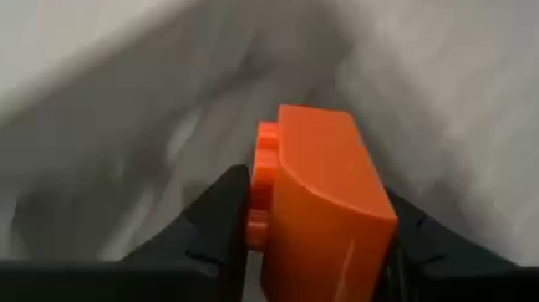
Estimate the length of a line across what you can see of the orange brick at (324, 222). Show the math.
Physical span ~ 2.9 cm
Edges: (248, 215), (397, 230)
Apparent span = sqrt((397 - 248)**2 + (230 - 215)**2) = 150 px
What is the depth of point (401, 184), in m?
0.206
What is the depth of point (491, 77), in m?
0.210
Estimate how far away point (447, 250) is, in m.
0.062
